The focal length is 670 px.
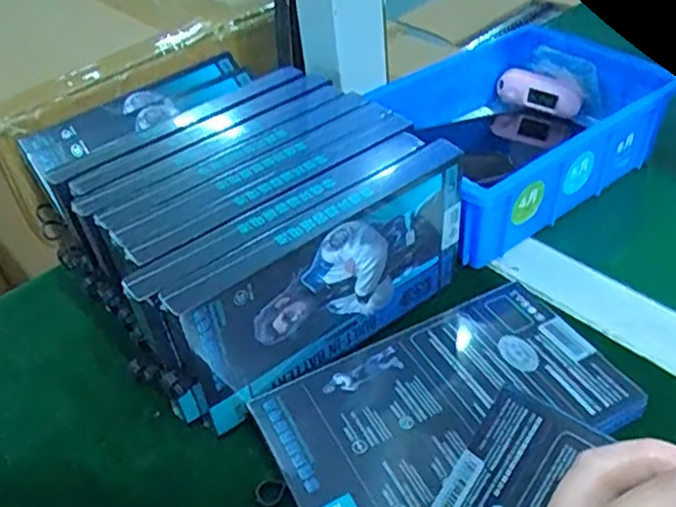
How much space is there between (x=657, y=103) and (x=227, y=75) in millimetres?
295

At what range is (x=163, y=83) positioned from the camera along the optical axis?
1.596 feet

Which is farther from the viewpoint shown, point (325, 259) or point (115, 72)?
point (115, 72)

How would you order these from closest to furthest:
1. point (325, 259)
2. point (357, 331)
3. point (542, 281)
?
point (325, 259)
point (357, 331)
point (542, 281)

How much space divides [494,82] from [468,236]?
18.7 cm

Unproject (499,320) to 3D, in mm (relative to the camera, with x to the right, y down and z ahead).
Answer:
(86, 36, 356)

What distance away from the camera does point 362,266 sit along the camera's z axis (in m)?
0.334

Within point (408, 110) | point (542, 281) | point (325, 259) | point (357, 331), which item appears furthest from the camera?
point (408, 110)

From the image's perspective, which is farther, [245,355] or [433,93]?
[433,93]

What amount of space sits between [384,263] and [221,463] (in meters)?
0.128

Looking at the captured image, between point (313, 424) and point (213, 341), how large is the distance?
0.206 feet

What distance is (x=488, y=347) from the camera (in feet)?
1.125

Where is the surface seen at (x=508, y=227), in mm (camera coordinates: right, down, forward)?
(102, -16, 397)

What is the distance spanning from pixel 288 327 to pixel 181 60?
10.38 inches

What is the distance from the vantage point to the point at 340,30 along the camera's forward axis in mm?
413

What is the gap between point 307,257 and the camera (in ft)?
1.003

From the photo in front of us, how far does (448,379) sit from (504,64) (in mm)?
287

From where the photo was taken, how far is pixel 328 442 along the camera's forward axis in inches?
12.06

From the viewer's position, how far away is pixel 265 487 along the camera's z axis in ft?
0.992

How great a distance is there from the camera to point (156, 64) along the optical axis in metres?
0.486

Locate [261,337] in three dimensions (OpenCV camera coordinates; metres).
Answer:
(-0.036, 0.039, 0.311)

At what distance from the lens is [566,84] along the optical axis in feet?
1.600
